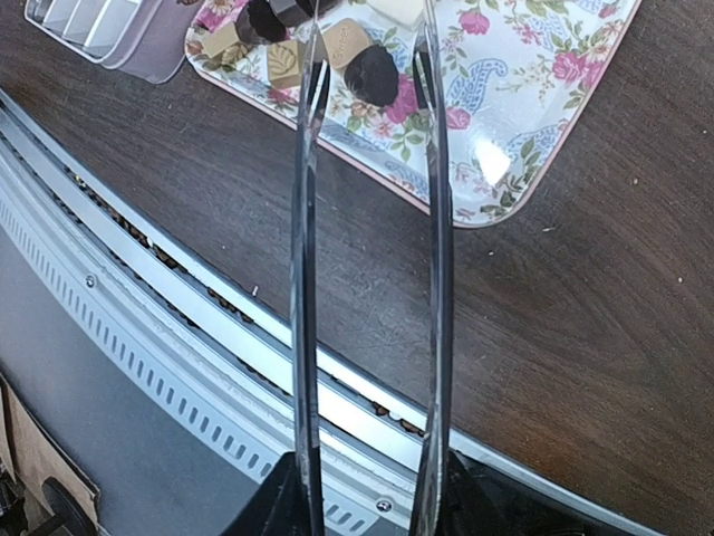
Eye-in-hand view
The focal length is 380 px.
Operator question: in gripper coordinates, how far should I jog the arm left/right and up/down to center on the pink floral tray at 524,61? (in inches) Move the gripper 3.1 in to the right and 4.6 in up.
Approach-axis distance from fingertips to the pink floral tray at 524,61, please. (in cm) Approx. 12.3 cm.
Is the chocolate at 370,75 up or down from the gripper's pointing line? In the gripper's own frame, the vertical direction toward the chocolate at 370,75 is up.
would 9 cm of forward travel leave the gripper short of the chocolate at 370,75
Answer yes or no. Yes.
